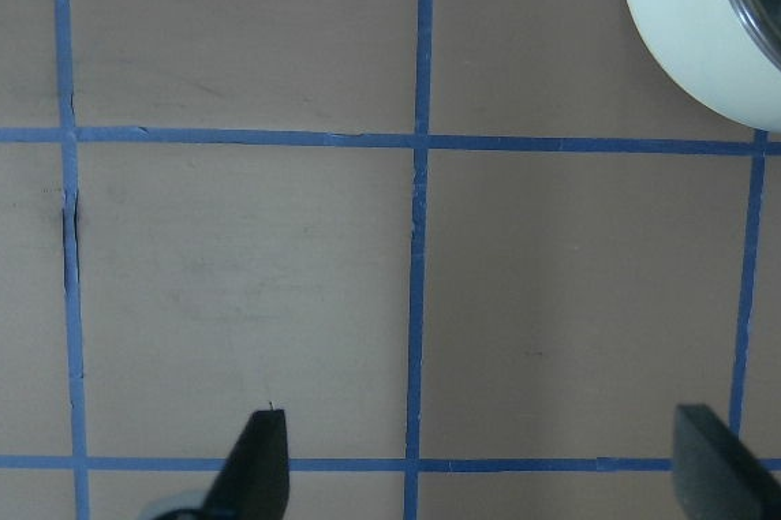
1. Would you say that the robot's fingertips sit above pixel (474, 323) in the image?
no
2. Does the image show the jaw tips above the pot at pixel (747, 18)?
no
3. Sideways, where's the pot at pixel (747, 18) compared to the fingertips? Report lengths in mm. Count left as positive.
-144
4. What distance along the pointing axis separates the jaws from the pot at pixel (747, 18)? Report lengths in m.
0.159
